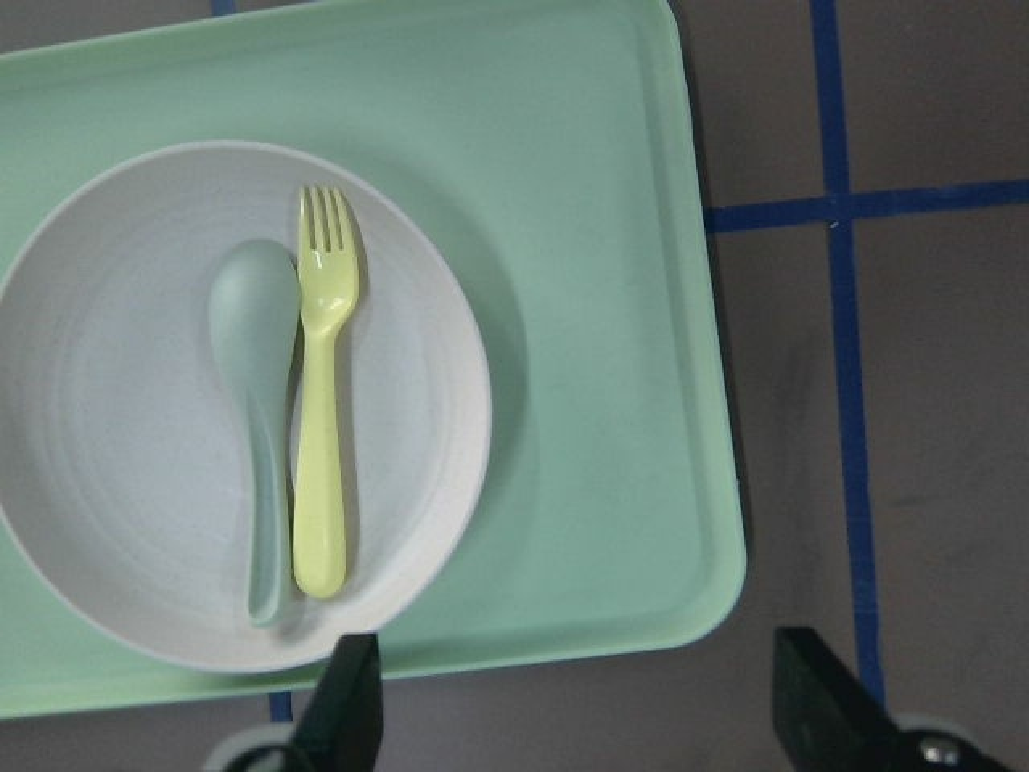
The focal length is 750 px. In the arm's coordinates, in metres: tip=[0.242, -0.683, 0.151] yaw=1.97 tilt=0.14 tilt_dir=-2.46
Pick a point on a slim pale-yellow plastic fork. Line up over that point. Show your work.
Slim pale-yellow plastic fork: pixel (327, 256)
Going straight down, the gripper lands at: (565, 543)
Error right in the picture ≈ -0.091 m
Error up in the picture ≈ 0.114 m
Picture right, in the arm's axes = (cos(yaw), sin(yaw)) = (cos(1.97), sin(1.97)) = (-0.389, 0.921)
Picture up, in the arm's axes = (-sin(yaw), cos(yaw)) = (-0.921, -0.389)
Move = error right × picture right + error up × picture up = -0.091 × (-0.389, 0.921) + 0.114 × (-0.921, -0.389) = (-0.070, -0.128) m
New position = tip + move = (0.242, -0.683) + (-0.070, -0.128) = (0.172, -0.811) m
Distance to move = √((-0.070)² + (-0.128)²) = 0.146 m
Lined up before moving (within 0.02 m)? 0.146 ≥ 0.02, so no
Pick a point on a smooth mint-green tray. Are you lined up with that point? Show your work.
Smooth mint-green tray: pixel (523, 124)
Going straight down, the gripper lands at: (565, 543)
Error right in the picture ≈ -0.014 m
Error up in the picture ≈ 0.168 m
Picture right, in the arm's axes = (cos(yaw), sin(yaw)) = (cos(1.97), sin(1.97)) = (-0.389, 0.921)
Picture up, in the arm's axes = (-sin(yaw), cos(yaw)) = (-0.921, -0.389)
Move = error right × picture right + error up × picture up = -0.014 × (-0.389, 0.921) + 0.168 × (-0.921, -0.389) = (-0.149, -0.078) m
New position = tip + move = (0.242, -0.683) + (-0.149, -0.078) = (0.093, -0.761) m
Distance to move = √((-0.149)² + (-0.078)²) = 0.168 m
Lined up (within 0.02 m)? 0.168 ≥ 0.02, so no
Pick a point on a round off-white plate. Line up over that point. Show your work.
Round off-white plate: pixel (126, 473)
Going straight down, the gripper lands at: (565, 543)
Error right in the picture ≈ -0.179 m
Error up in the picture ≈ 0.031 m
Picture right, in the arm's axes = (cos(yaw), sin(yaw)) = (cos(1.97), sin(1.97)) = (-0.389, 0.921)
Picture up, in the arm's axes = (-sin(yaw), cos(yaw)) = (-0.921, -0.389)
Move = error right × picture right + error up × picture up = -0.179 × (-0.389, 0.921) + 0.031 × (-0.921, -0.389) = (0.041, -0.177) m
New position = tip + move = (0.242, -0.683) + (0.041, -0.177) = (0.283, -0.860) m
Distance to move = √(0.041² + (-0.177)²) = 0.182 m
Lined up before moving (within 0.02 m)? 0.182 ≥ 0.02, so no
